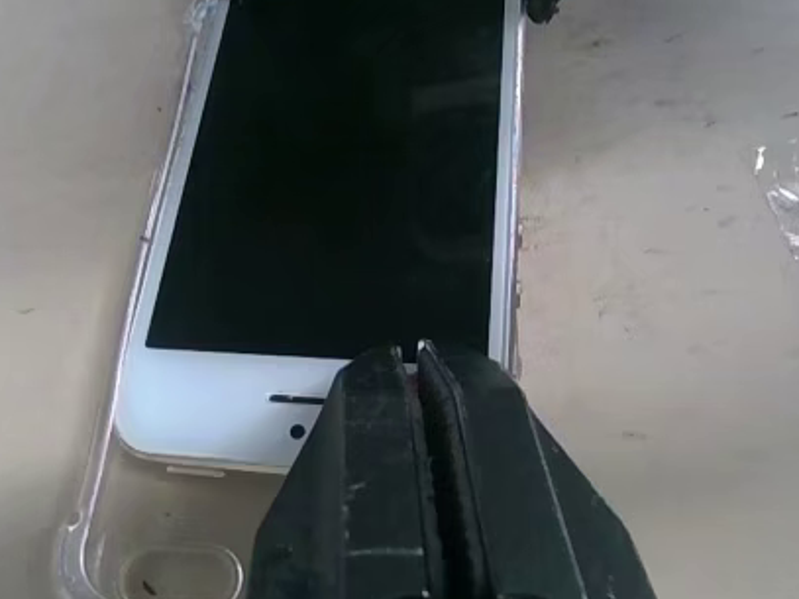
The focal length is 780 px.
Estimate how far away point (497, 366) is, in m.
0.083
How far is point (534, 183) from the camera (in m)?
0.128
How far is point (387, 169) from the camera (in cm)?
12.1
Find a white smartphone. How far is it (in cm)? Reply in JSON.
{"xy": [399, 220], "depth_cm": 11.7}
